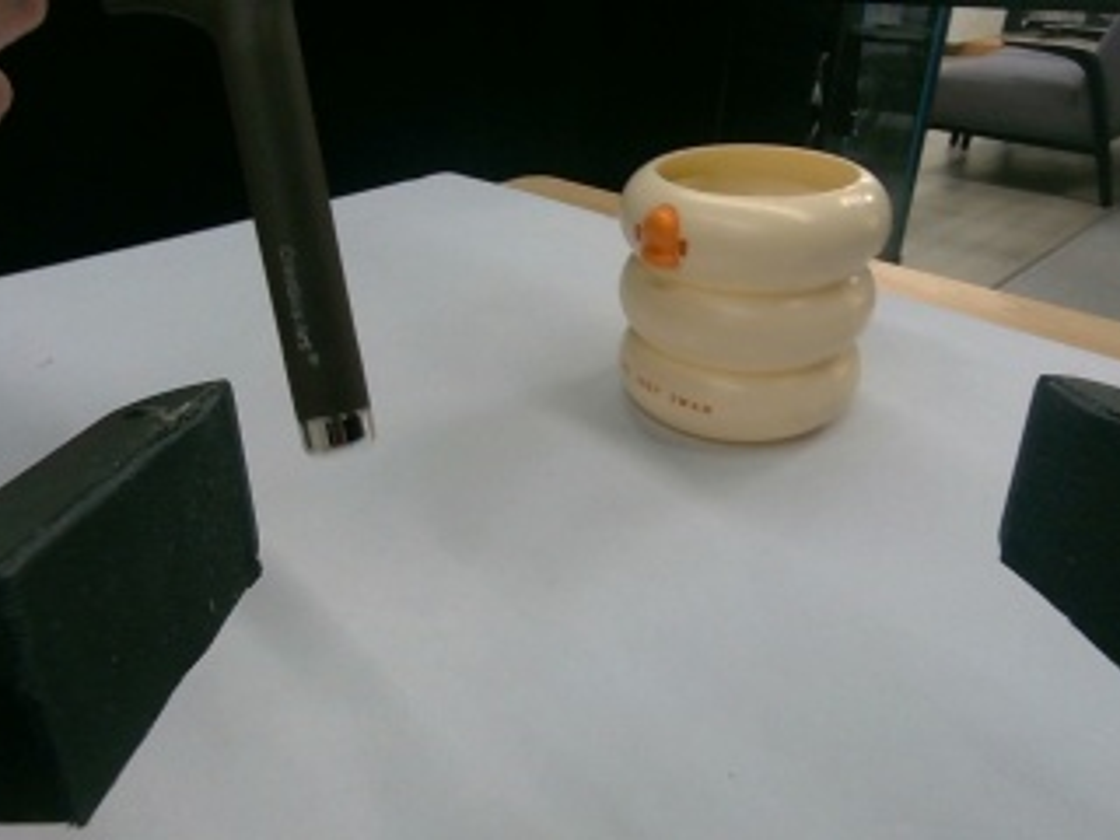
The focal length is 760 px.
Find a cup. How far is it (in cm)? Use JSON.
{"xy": [750, 288], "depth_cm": 26.9}
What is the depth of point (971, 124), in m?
2.843
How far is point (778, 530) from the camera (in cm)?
26.7
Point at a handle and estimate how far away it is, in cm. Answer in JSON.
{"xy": [292, 229], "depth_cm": 17.7}
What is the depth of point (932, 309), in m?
0.420
